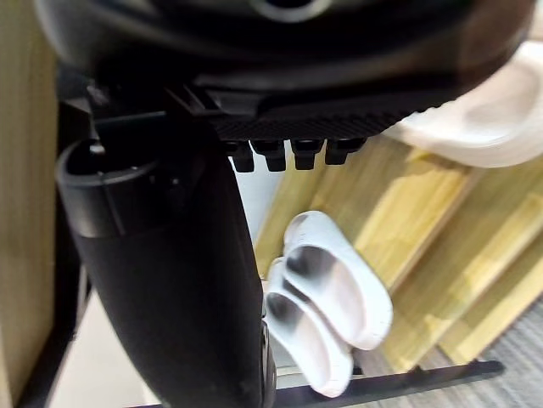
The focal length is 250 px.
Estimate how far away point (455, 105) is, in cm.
21.1
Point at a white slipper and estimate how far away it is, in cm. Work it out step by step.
Pixel: (323, 357)
Endpoints: (269, 286), (345, 388)
Apparent size = sqrt((345 - 269)**2 + (388 - 286)**2) = 127 px
Real size ~ 15.8 cm
Depth = focal length * real size / apparent size = 250 * 15.8 / 127 = 31.1 cm
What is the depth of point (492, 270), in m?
0.320
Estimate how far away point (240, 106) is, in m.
0.055
